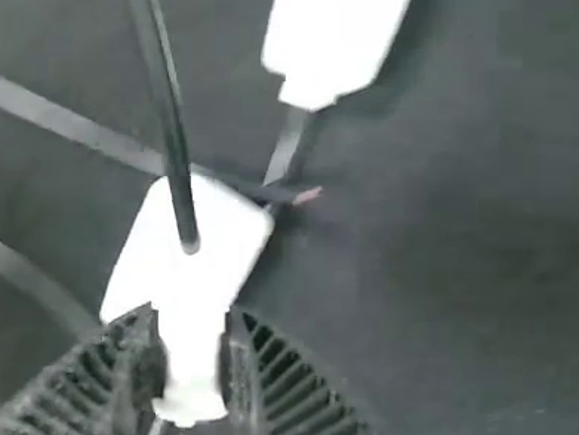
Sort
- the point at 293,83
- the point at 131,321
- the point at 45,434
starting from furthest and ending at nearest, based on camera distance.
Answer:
the point at 293,83
the point at 131,321
the point at 45,434

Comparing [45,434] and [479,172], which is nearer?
[45,434]

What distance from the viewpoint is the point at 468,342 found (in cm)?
20.8

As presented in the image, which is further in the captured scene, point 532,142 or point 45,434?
point 532,142

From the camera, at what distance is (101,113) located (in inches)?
8.31

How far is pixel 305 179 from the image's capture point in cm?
20.9

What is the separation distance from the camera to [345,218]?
0.21 metres

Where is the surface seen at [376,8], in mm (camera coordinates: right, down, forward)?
(24, -58, 191)

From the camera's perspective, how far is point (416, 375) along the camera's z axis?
0.21 meters

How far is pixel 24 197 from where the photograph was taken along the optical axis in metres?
0.21

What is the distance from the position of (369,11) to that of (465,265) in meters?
0.08

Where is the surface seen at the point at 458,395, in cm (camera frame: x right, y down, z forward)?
(5.1, 5.4, 20.8)

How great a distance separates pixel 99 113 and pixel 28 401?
132mm

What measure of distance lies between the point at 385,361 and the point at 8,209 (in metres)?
0.13

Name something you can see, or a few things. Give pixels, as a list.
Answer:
- corded outlet socket (197, 246)

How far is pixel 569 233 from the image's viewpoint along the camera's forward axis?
208 mm

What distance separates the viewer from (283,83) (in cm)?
20.9

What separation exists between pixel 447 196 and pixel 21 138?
0.444 ft
